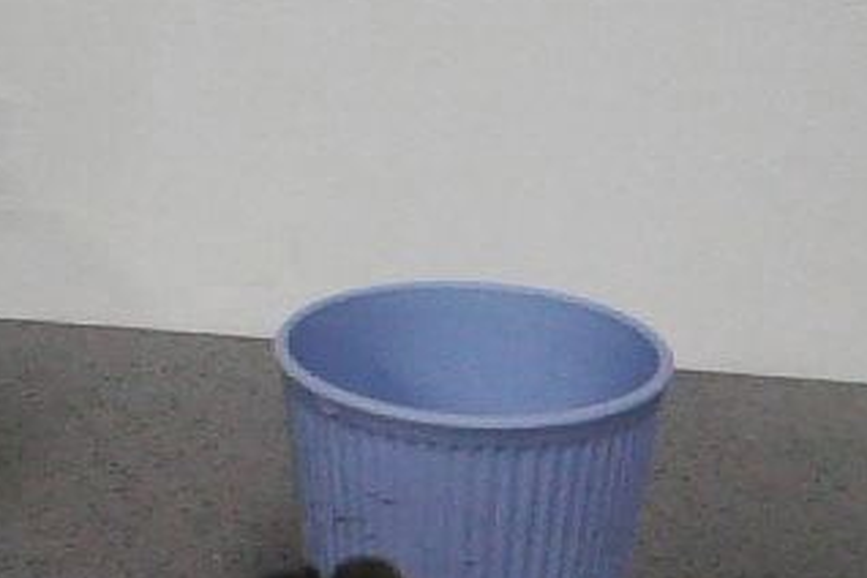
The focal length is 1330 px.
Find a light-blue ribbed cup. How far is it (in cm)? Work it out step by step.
Location: (481, 519)
Edges: (298, 485), (628, 556)
Span in the image = √((628 - 298)² + (556 - 485)²) = 338 px
Physical span ≈ 6.8 cm
Depth = focal length · physical span / span in the image = 1330 · 6.8 / 338 = 26.8 cm
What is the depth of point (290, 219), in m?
0.577
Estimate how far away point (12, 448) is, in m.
0.480
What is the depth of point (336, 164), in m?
0.566
